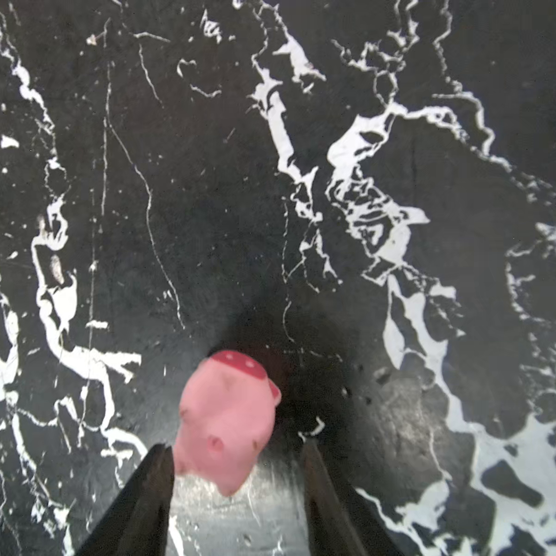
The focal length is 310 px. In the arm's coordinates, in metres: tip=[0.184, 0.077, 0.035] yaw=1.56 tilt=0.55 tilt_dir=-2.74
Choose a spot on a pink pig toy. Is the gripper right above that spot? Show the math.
Pink pig toy: pixel (224, 422)
Going straight down, the gripper lands at: (240, 459)
Error right in the picture ~ -0.004 m
Error up in the picture ~ 0.010 m
Picture right, in the arm's axes = (cos(yaw), sin(yaw)) = (cos(1.56), sin(1.56)) = (0.011, 1.000)
Picture up, in the arm's axes = (-sin(yaw), cos(yaw)) = (-1.000, 0.011)
Move = error right * picture right + error up * picture up = -0.004 * (0.011, 1.000) + 0.010 * (-1.000, 0.011) = (-0.010, -0.004) m
Goal = tip + move = (0.184, 0.077) + (-0.010, -0.004) = (0.174, 0.073) m
Length of the move = sqrt((-0.010)**2 + (-0.004)**2) = 0.011 m
Lined up (within 0.02 m)? 0.011 < 0.02, so yes
